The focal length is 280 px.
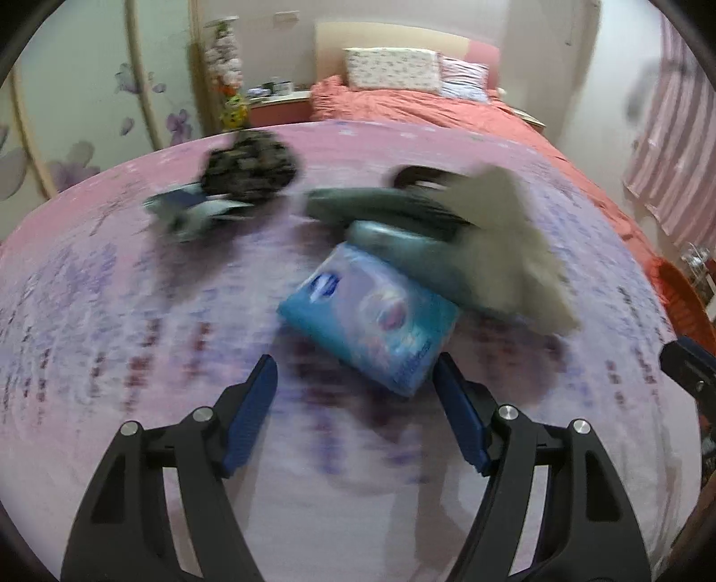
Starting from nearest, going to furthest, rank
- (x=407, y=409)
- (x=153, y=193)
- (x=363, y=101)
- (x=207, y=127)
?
(x=407, y=409) < (x=153, y=193) < (x=363, y=101) < (x=207, y=127)

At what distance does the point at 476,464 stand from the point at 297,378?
3.44 inches

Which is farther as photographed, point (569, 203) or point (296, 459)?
point (569, 203)

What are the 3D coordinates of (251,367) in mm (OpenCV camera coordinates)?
(-52, 37, 125)

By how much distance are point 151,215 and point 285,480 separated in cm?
25.0

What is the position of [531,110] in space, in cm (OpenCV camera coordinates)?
(170.1, -176.7, 182.1)

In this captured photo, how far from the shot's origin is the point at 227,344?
131 mm

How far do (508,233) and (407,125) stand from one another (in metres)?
0.313

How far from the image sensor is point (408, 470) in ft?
0.325

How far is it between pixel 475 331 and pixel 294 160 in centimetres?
16.7

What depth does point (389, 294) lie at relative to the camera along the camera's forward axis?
4.74 inches

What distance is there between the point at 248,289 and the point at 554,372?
0.614 feet

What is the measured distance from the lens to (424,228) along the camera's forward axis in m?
0.151

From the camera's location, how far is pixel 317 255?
16.9 cm

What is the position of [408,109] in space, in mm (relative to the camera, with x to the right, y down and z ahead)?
(279, -977, 1213)

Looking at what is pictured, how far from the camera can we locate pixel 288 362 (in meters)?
0.128

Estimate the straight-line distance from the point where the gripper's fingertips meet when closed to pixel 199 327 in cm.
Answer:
8.9

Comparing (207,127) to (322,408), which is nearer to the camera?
(322,408)

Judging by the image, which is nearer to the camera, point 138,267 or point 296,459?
point 296,459

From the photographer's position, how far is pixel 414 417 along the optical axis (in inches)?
4.48

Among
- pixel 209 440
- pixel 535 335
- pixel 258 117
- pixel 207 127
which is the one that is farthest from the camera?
pixel 207 127

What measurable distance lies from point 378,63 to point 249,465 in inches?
80.64

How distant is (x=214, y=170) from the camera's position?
0.166 metres

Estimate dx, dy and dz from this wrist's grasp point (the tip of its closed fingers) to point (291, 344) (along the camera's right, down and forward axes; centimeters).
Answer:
(-3.2, -0.9, 0.3)

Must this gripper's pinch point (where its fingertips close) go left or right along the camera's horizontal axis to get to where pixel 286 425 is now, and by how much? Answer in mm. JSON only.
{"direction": "left", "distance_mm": 31}

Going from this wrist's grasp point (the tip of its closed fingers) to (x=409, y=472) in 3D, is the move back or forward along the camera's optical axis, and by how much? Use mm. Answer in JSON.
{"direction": "back", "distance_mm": 32}

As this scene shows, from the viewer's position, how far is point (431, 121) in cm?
112.9
